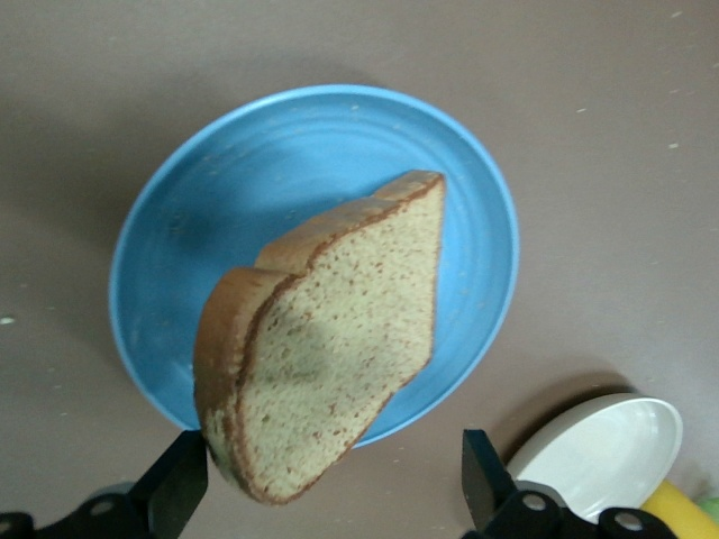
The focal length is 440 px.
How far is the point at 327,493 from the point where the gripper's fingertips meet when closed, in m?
0.182

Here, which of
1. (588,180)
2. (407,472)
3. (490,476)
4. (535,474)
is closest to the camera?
(490,476)

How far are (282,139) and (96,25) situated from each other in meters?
0.077

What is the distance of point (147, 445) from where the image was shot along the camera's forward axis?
0.248m

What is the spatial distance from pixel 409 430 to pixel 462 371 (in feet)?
0.264

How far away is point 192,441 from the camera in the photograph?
140 millimetres

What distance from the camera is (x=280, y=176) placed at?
19.7 centimetres

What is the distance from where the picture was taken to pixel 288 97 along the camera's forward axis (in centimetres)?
16.4

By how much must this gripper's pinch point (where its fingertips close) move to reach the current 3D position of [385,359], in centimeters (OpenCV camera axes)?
(2.1, -2.3, 3.3)

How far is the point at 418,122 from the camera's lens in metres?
0.191

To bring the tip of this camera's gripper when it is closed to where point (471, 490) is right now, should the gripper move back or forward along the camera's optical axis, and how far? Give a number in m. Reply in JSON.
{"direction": "back", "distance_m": 0.029}

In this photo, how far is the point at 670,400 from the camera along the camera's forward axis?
0.426 meters

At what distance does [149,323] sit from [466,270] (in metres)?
0.166

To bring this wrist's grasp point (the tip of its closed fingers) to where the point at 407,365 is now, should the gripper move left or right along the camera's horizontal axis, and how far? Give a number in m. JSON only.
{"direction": "right", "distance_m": 0.032}

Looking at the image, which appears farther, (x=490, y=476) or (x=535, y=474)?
(x=535, y=474)

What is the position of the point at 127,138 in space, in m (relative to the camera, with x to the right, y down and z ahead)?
(-0.097, -0.056, 0.178)

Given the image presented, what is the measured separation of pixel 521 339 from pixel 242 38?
25.7cm

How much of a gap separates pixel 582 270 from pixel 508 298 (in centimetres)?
9.4

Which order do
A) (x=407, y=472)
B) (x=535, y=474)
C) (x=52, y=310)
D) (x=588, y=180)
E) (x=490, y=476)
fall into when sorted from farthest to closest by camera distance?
(x=535, y=474) → (x=407, y=472) → (x=588, y=180) → (x=52, y=310) → (x=490, y=476)

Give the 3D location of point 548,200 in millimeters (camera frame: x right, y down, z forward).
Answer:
(113, -45, 264)

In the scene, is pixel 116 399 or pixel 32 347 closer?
pixel 32 347

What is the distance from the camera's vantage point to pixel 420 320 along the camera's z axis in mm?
210

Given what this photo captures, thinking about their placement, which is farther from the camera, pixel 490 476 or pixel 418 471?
pixel 418 471

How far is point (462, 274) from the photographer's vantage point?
247 mm

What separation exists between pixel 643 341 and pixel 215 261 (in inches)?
13.84

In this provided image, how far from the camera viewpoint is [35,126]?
16.6cm

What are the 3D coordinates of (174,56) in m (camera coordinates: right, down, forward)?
(-0.074, -0.086, 0.170)
